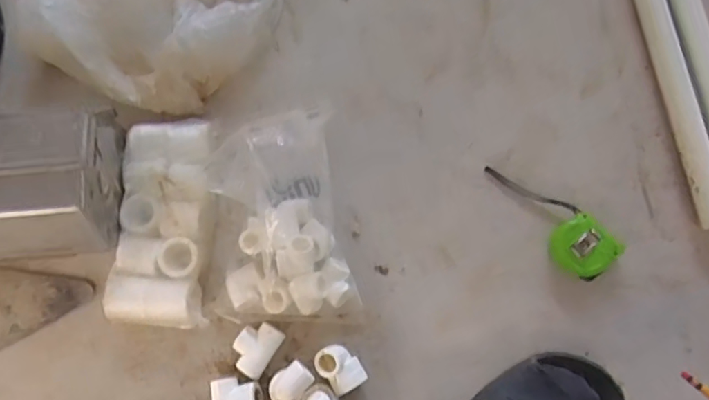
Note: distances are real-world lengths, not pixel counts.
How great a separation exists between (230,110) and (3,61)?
0.971 ft

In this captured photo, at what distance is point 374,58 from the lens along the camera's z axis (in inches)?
27.30

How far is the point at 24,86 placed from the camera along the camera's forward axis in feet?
2.22

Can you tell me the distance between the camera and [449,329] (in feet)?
2.04

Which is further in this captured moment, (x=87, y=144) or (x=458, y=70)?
(x=458, y=70)

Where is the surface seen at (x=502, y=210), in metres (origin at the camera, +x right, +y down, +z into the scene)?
(0.176, 0.012, 0.652)

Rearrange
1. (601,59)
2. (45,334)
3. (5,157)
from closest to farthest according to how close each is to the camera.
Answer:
(5,157), (45,334), (601,59)

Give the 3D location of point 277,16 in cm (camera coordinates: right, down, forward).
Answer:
(-9.8, -23.2, 69.7)

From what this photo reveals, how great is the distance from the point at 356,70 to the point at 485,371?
38.9cm

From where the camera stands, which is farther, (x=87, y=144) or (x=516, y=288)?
(x=516, y=288)

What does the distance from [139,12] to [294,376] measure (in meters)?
0.48

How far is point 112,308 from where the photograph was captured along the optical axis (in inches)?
22.85

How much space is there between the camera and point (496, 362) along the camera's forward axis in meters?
0.61

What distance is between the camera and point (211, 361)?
60.9 centimetres

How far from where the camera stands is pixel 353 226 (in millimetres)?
639

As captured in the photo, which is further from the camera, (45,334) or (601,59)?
(601,59)

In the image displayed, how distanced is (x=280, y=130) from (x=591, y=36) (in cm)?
41.6

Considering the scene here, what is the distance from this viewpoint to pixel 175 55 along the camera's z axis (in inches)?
24.75

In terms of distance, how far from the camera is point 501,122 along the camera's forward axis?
67.4 cm

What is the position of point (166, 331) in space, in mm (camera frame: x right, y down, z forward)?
(-210, 146, 612)

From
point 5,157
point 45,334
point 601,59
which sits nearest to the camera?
point 5,157

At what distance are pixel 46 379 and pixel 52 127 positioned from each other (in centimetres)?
28.3

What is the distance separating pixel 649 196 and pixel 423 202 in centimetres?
27.1
